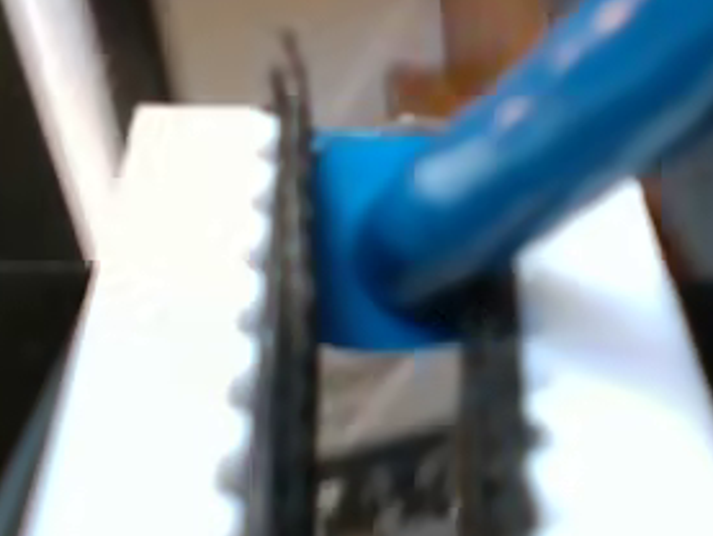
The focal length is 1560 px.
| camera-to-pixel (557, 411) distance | 8.4 cm |
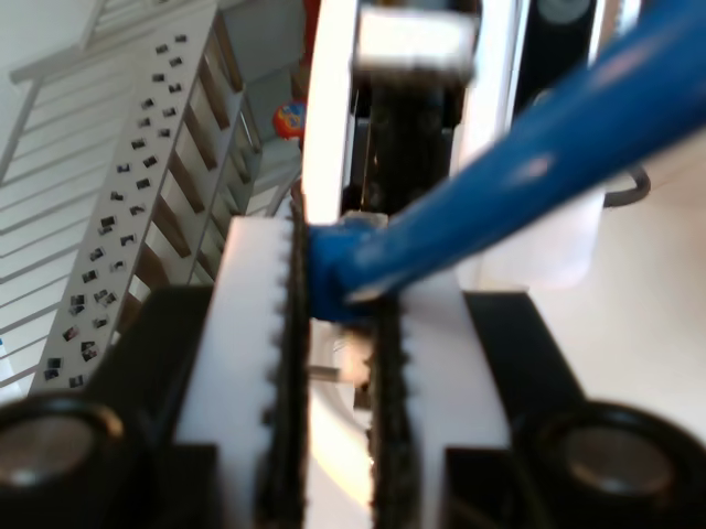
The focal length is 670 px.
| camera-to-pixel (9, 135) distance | 332.0 cm |
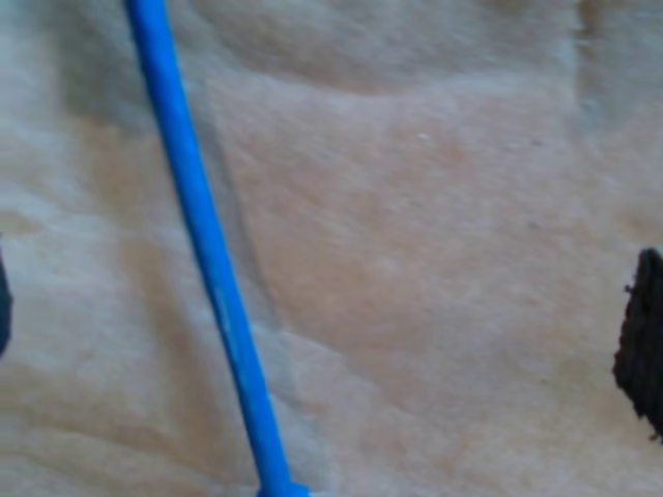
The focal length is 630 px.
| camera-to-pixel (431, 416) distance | 14.8 cm |
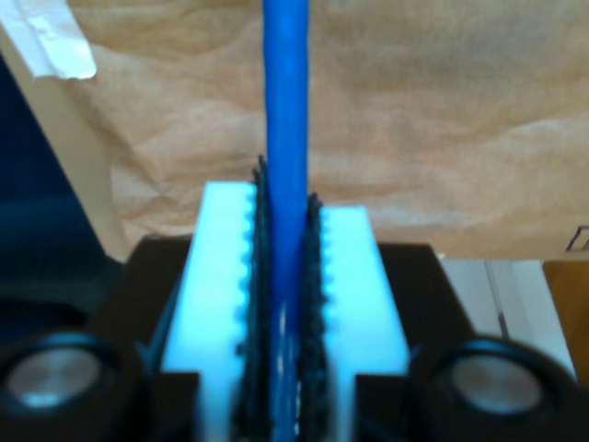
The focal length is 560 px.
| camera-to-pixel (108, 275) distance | 103.1 cm |
